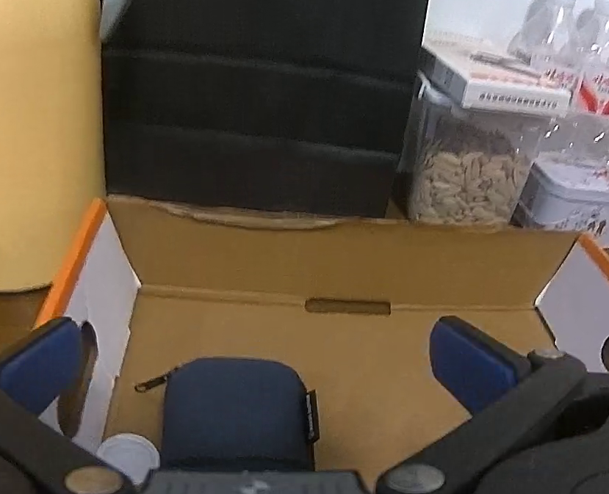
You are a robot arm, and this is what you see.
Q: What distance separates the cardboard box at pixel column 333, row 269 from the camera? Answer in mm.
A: Somewhere near 354mm.
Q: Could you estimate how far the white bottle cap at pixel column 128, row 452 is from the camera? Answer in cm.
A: Its depth is about 23.7cm.
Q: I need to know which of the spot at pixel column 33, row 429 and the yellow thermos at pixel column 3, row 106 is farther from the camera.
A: That would be the yellow thermos at pixel column 3, row 106.
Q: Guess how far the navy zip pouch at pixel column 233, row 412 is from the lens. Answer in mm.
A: It's roughly 247mm from the lens.
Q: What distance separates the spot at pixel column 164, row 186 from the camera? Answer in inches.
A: Looks like 18.1in.
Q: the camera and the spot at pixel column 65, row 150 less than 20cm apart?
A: No.
